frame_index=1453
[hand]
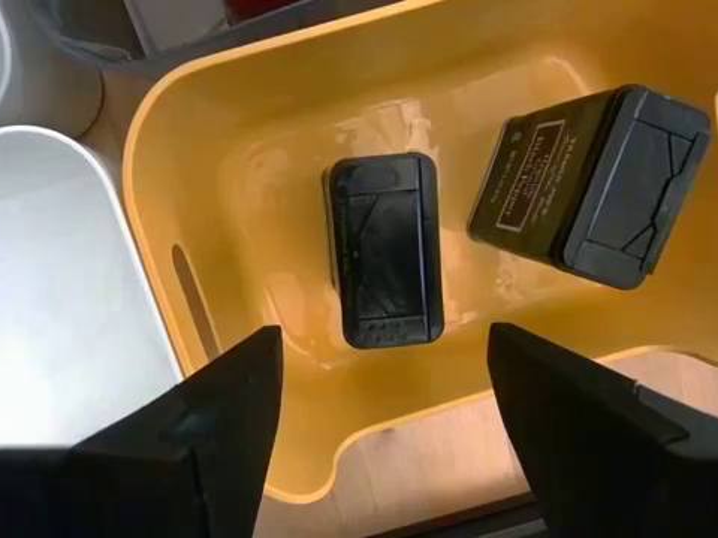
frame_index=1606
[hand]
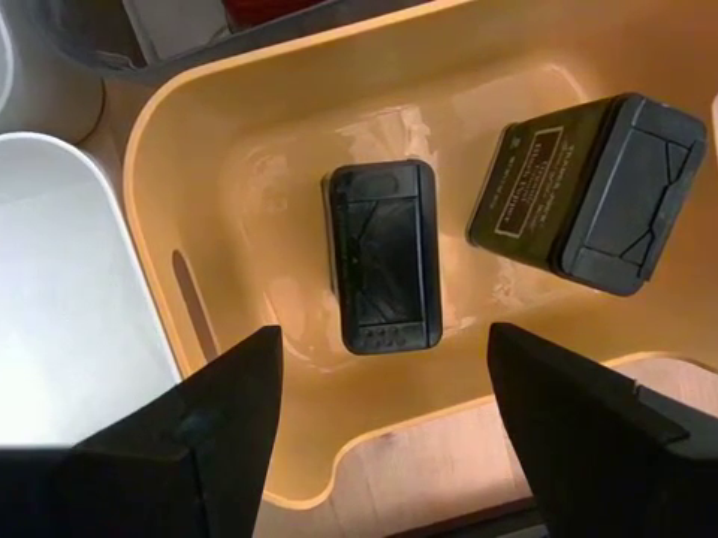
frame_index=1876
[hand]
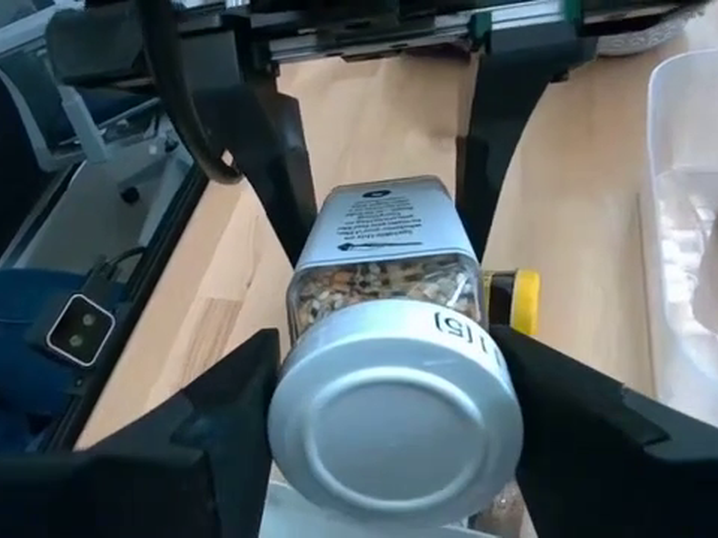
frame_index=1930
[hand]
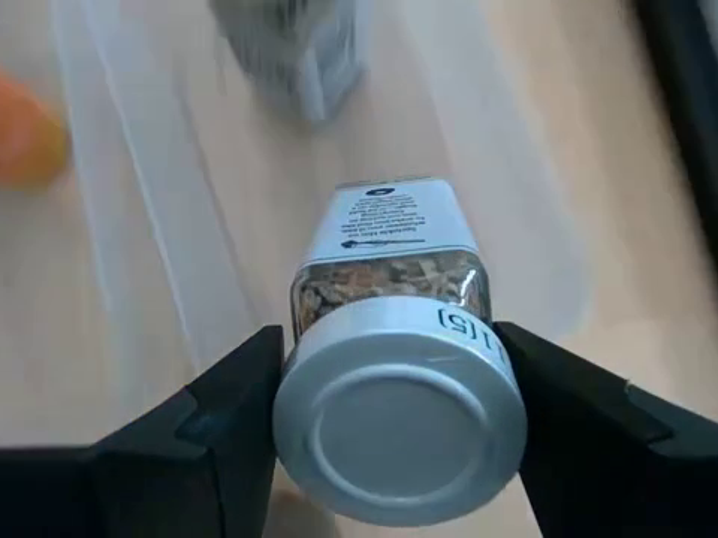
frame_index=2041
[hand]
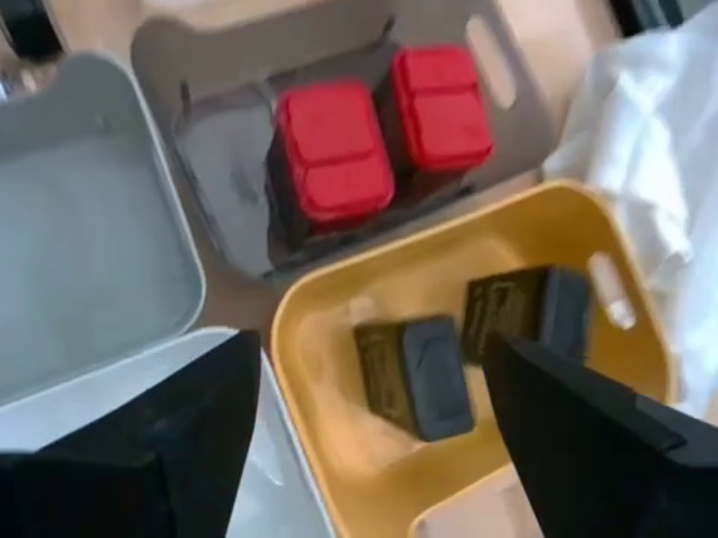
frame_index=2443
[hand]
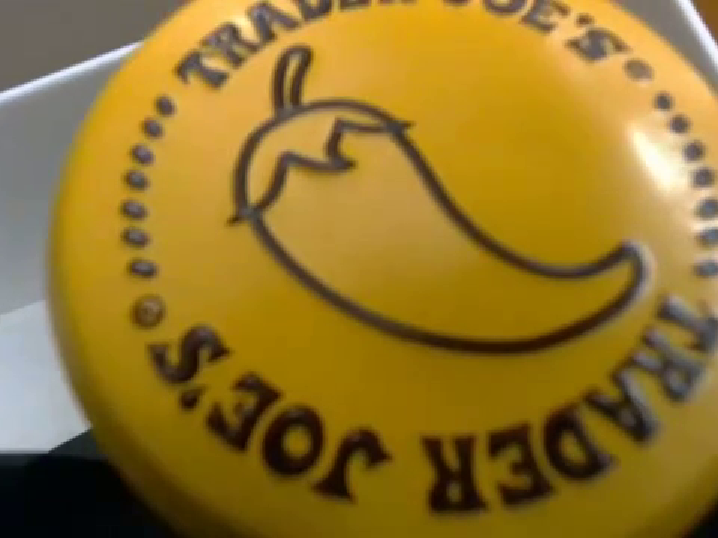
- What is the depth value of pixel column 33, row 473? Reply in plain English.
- The camera sees pixel column 33, row 473 at a depth of 4 cm.
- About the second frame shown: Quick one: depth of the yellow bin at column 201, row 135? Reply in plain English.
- The camera sees the yellow bin at column 201, row 135 at a depth of 18 cm.
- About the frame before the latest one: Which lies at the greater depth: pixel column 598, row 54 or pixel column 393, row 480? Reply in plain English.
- Between pixel column 393, row 480 and pixel column 598, row 54, the one that lies farther from the camera is pixel column 598, row 54.
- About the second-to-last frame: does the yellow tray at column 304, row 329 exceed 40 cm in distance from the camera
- No.
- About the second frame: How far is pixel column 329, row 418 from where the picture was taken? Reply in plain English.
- The camera's distance to pixel column 329, row 418 comes out to 20 cm.
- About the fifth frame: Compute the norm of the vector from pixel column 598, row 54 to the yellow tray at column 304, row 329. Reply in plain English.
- Measured point to point, pixel column 598, row 54 and the yellow tray at column 304, row 329 are 29 cm apart.
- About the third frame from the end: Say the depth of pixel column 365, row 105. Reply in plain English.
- Pixel column 365, row 105 is at a depth of 24 cm.
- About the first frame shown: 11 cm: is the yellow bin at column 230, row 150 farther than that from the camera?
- Yes.
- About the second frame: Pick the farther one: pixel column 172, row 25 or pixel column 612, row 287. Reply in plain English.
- Between pixel column 172, row 25 and pixel column 612, row 287, the greater distance from the camera belongs to pixel column 172, row 25.
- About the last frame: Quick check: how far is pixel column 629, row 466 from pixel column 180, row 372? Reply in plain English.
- The vector from pixel column 629, row 466 to pixel column 180, row 372 has a length of 4 cm.
